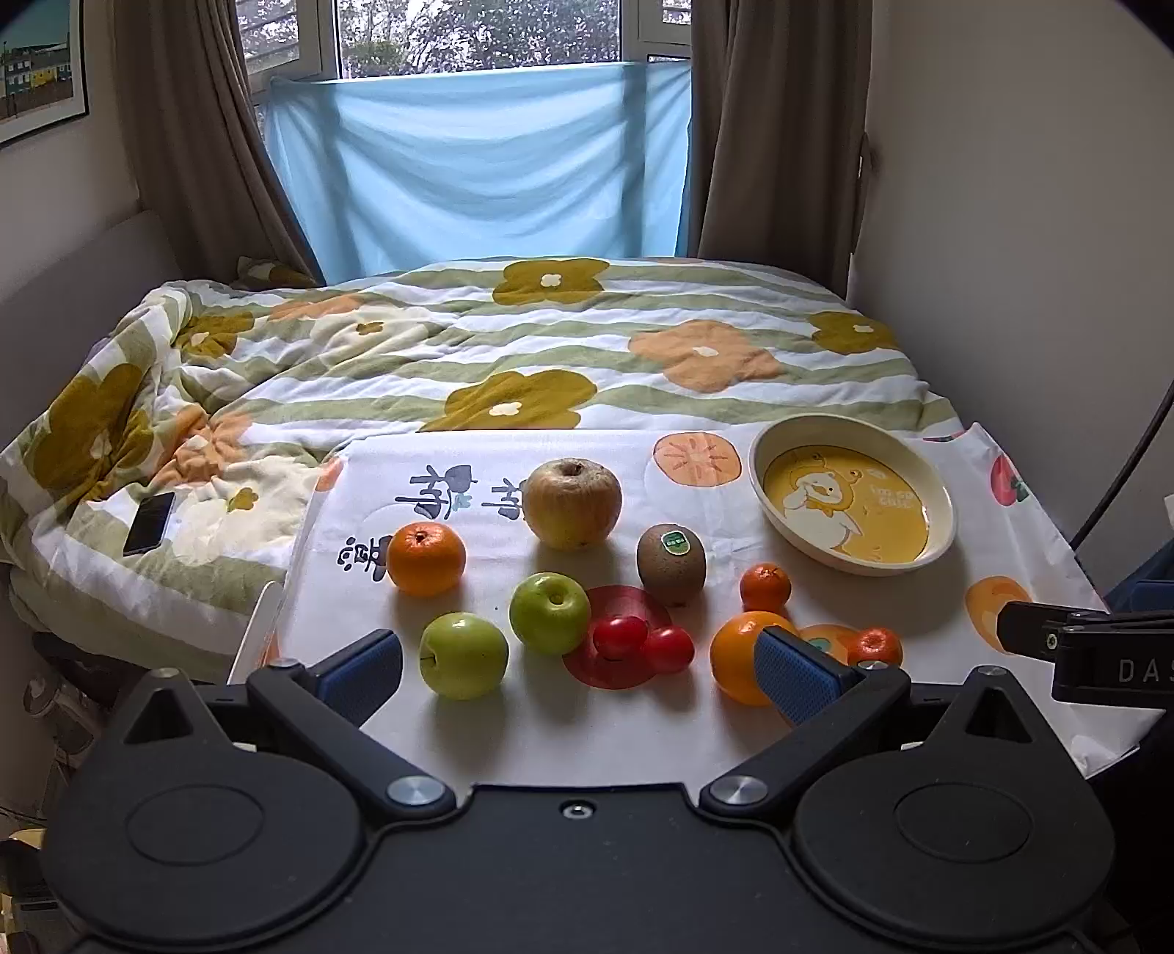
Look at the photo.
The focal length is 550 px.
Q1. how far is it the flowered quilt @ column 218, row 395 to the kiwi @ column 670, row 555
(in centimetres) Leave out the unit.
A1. 102.1

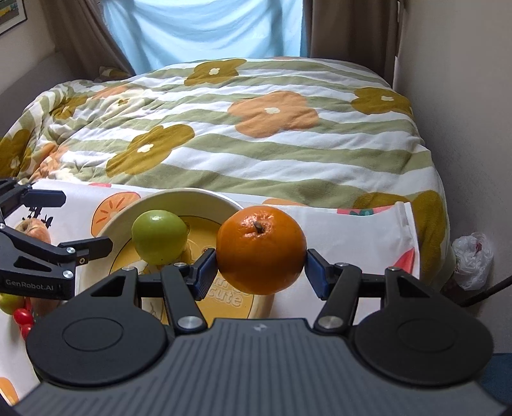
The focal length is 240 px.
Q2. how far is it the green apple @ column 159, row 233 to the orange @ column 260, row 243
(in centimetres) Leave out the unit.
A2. 11.5

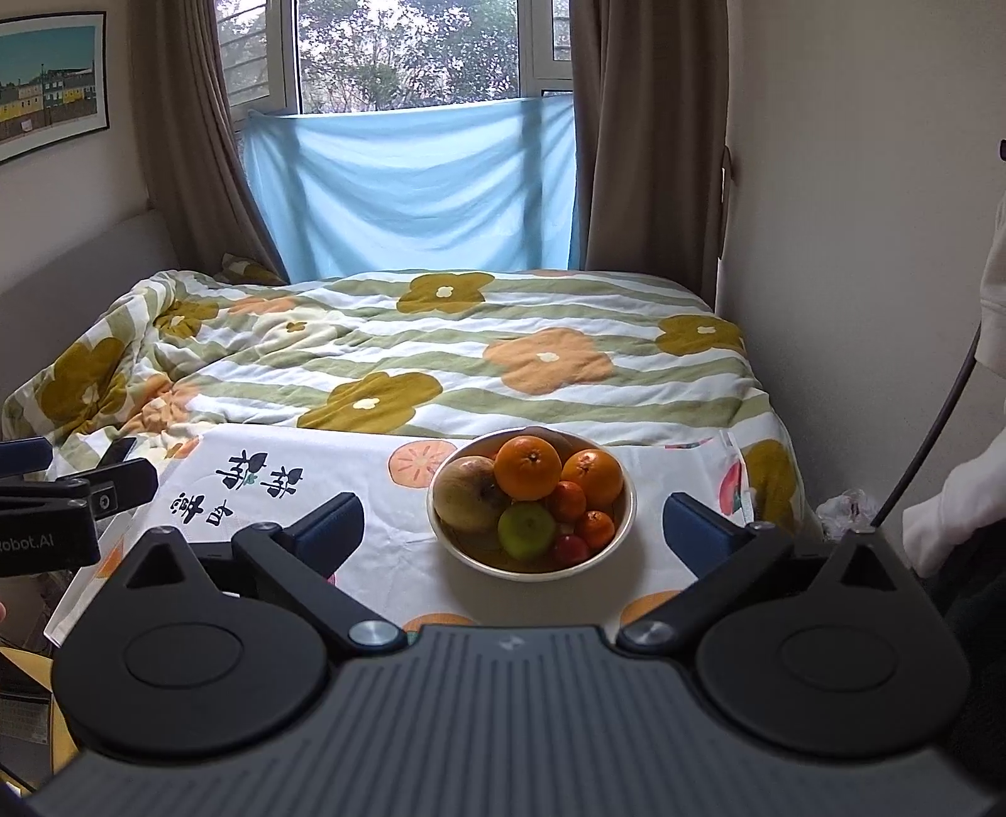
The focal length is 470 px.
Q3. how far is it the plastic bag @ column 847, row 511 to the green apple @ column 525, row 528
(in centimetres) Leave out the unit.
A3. 73.6

